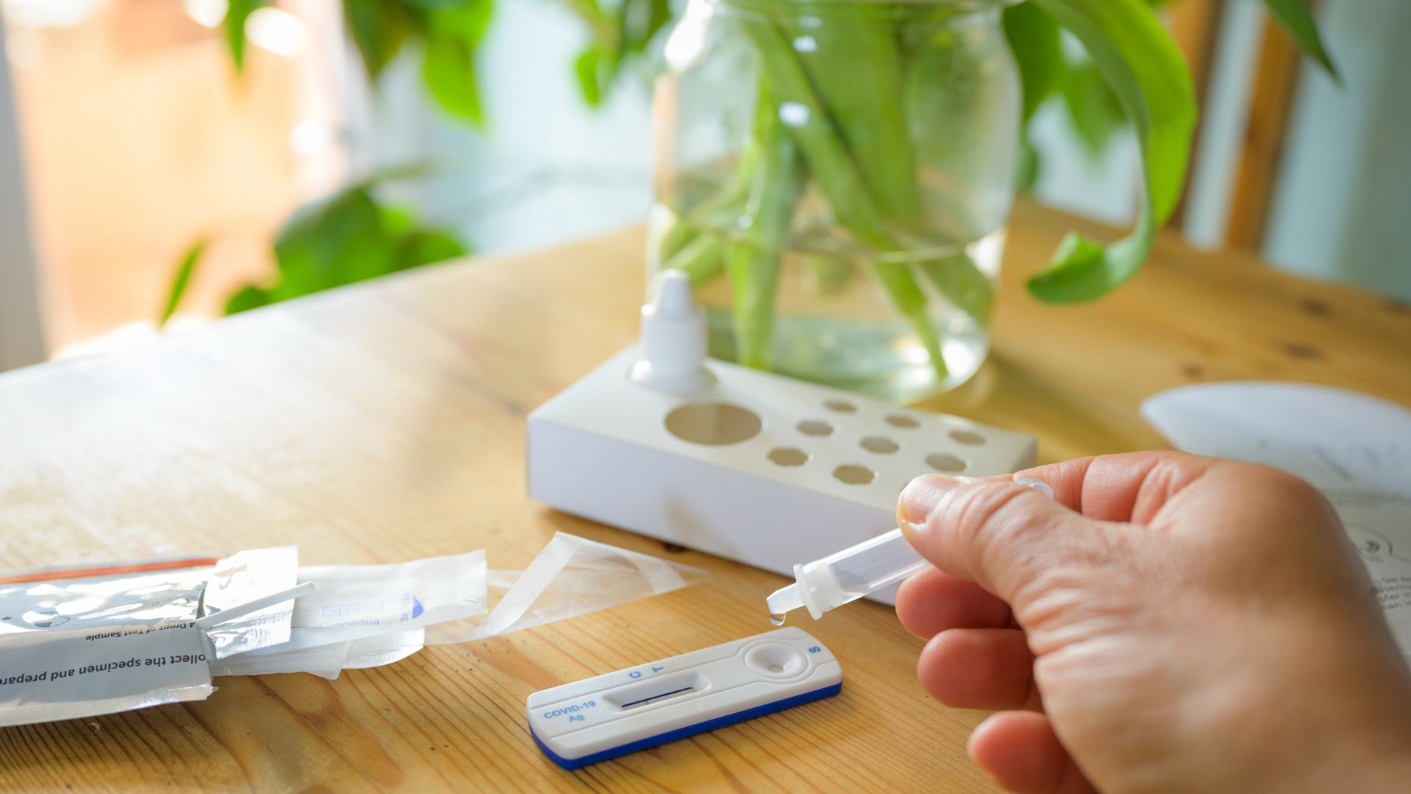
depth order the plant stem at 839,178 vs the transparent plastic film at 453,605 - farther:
the plant stem
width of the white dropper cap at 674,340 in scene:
16 mm
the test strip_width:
16 mm
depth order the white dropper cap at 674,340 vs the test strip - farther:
the white dropper cap
